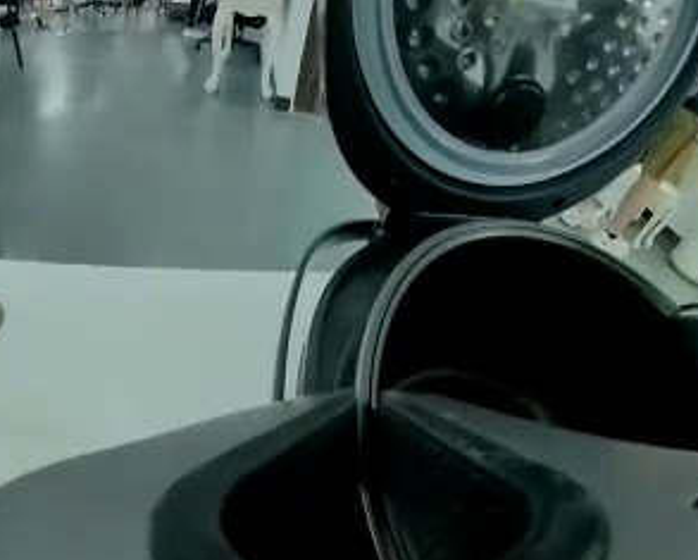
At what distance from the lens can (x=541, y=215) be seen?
0.777 feet

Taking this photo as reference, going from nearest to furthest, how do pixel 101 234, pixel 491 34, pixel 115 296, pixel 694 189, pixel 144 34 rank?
pixel 491 34 → pixel 115 296 → pixel 101 234 → pixel 694 189 → pixel 144 34

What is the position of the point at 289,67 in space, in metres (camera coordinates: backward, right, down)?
(-1.928, -0.376, -1.282)

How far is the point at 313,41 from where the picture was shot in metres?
1.812

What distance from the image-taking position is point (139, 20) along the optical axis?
309.1cm

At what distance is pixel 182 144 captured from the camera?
1.690 meters

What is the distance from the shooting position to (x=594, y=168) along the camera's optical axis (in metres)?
0.214

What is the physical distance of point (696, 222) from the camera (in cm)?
173.9

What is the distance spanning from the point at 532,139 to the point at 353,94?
0.129 meters

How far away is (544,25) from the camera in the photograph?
14.0 centimetres

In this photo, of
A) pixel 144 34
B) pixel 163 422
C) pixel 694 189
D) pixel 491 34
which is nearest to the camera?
pixel 491 34

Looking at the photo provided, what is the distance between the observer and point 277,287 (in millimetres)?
421

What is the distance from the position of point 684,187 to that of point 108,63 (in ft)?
14.343

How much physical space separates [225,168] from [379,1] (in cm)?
170.6

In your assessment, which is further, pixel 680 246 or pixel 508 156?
pixel 680 246

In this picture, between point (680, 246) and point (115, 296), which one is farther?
point (680, 246)

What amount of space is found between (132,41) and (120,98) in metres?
1.460

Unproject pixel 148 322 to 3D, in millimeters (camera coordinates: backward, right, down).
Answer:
(-346, -204, 48)

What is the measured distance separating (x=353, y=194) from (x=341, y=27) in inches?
66.16

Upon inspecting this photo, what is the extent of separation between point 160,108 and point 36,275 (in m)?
2.027

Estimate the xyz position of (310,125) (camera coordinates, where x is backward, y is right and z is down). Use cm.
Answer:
(-216.3, -25.3, -99.6)

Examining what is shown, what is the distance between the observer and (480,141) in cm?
19.3
